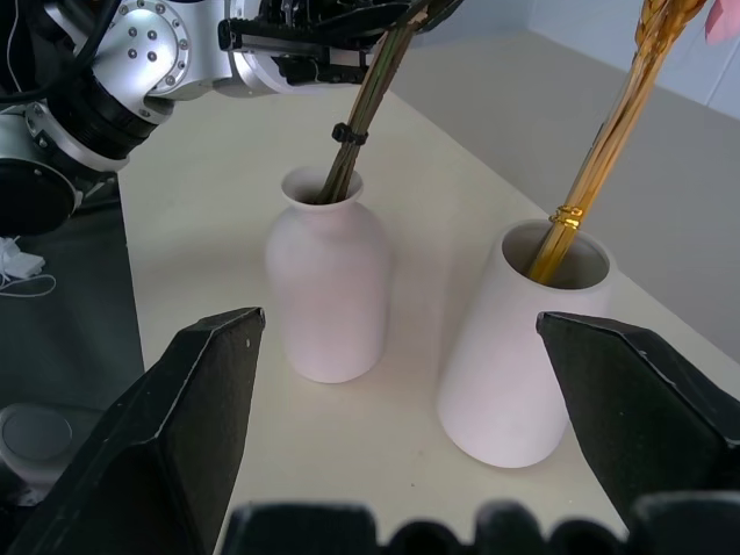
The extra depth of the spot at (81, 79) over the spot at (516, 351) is 41 millimeters.
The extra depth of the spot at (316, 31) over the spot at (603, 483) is 121 millimeters.
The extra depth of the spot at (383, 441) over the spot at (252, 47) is 91 millimeters.
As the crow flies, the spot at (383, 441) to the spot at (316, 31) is 240 millimeters.
